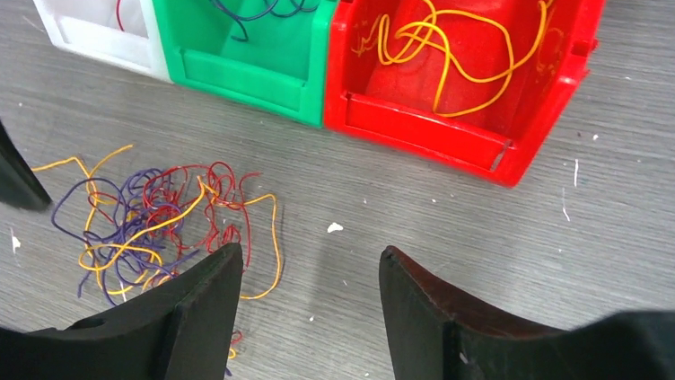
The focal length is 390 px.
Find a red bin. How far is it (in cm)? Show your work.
Location: (486, 141)
Edge pixels: (327, 67), (575, 88)
Size in the image = √((575 - 327)² + (88 - 67)²) = 249 px
Real size ≈ 12.1 cm
Distance = focal length · real size / size in the image = 390 · 12.1 / 249 = 19.0 cm
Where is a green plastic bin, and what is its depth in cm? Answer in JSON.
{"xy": [266, 71], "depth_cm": 24.6}
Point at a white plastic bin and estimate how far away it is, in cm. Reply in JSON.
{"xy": [75, 8], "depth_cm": 30.8}
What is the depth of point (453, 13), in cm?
26.4
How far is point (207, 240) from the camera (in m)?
0.289
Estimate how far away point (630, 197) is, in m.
0.227
